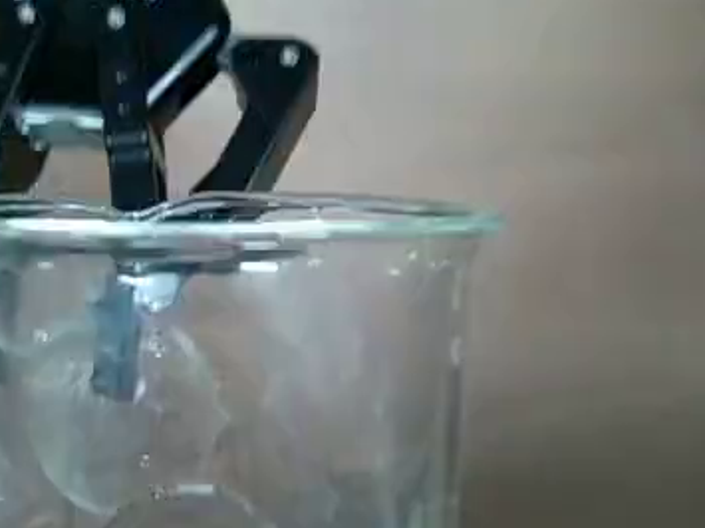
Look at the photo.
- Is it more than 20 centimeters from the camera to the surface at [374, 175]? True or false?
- true
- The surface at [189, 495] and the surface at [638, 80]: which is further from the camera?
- the surface at [638, 80]
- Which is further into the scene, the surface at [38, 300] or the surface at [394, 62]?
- the surface at [394, 62]
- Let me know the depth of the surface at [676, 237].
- roughly 48.6 centimeters
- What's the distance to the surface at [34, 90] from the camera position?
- roughly 20.7 centimeters
